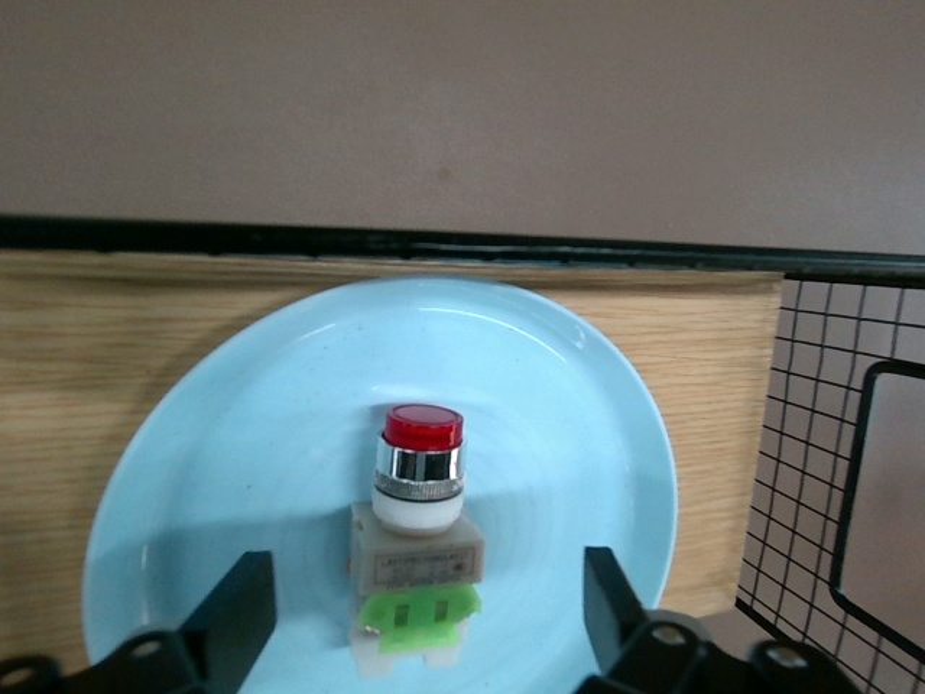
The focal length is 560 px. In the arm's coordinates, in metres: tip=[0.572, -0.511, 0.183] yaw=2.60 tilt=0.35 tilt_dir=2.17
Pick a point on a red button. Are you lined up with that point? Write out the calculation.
Red button: at (421, 542)
Going straight down, the gripper lands at: (431, 565)
Offset right in the picture ≈ -0.002 m
Offset up in the picture ≈ 0.008 m
Picture right, in the arm's axes = (cos(yaw), sin(yaw)) = (cos(2.60), sin(2.60)) = (-0.857, 0.516)
Picture up, in the arm's axes = (-sin(yaw), cos(yaw)) = (-0.516, -0.857)
Move = offset right × picture right + offset up × picture up = -0.002 × (-0.857, 0.516) + 0.008 × (-0.516, -0.857) = (-0.002, -0.008) m
Goal = tip + move = (0.572, -0.511) + (-0.002, -0.008) = (0.570, -0.519) m
Length of the move = √((-0.002)² + (-0.008)²) = 0.008 m
Lined up (within 0.02 m)? 0.008 < 0.02, so yes
